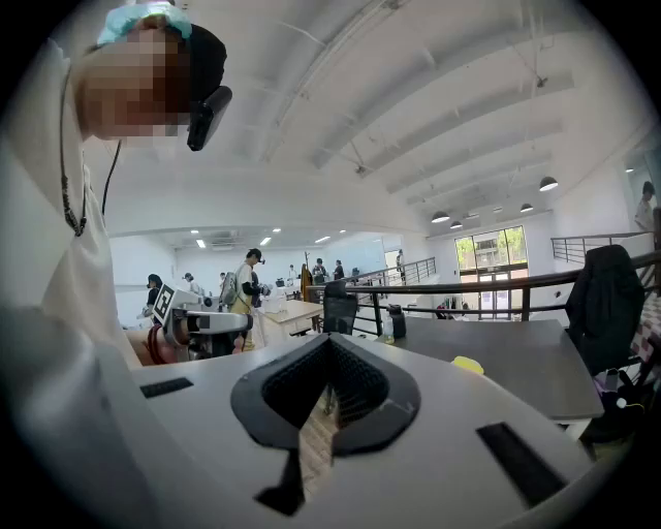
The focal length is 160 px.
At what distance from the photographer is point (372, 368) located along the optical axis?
0.071m

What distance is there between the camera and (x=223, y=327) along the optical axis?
0.212 meters

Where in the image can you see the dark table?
(516, 384)

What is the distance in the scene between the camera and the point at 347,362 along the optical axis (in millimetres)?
89

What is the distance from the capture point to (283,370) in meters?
0.070

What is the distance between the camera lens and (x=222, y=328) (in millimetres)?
212

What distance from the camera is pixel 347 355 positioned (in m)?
0.091
